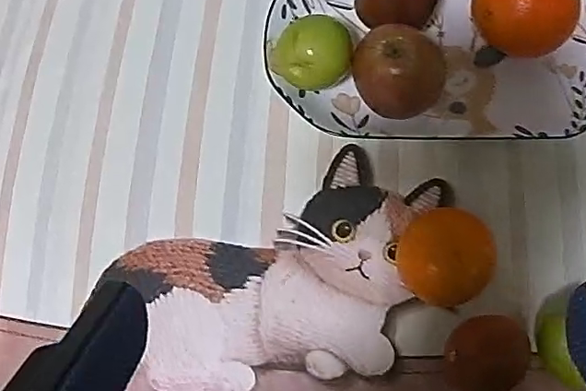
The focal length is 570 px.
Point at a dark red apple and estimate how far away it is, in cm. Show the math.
Pixel: (397, 67)
Edges: (398, 24), (398, 118)
Size in pixels = 118 - 24 = 94 px
Physical size ≈ 6.3 cm
Depth = focal length * physical size / size in pixels = 570 * 6.3 / 94 = 38.2 cm
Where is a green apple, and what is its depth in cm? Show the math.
Pixel: (310, 54)
Edges: (289, 84), (338, 21)
Size in pixels = sqrt((338 - 289)^2 + (84 - 21)^2) = 80 px
Physical size ≈ 5.5 cm
Depth = focal length * physical size / size in pixels = 570 * 5.5 / 80 = 39.2 cm
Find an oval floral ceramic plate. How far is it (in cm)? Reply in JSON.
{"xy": [551, 96], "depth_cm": 42.2}
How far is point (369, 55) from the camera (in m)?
0.37
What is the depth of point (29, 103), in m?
0.43
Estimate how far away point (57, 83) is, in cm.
43.5
